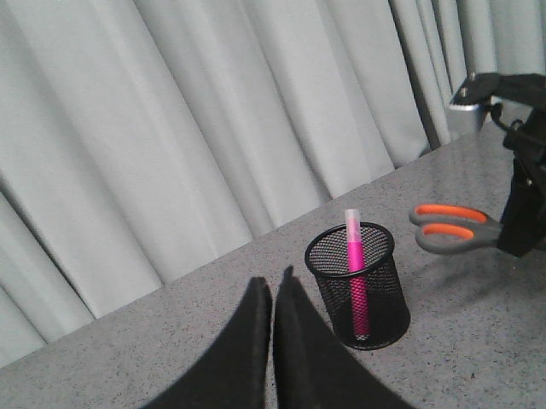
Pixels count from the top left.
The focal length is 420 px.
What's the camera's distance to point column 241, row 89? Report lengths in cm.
60.7

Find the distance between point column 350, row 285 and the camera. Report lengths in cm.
38.1

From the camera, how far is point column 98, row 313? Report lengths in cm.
62.7

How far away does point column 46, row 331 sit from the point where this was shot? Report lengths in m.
0.615

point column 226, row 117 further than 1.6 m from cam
no

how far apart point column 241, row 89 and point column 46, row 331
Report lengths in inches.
17.7

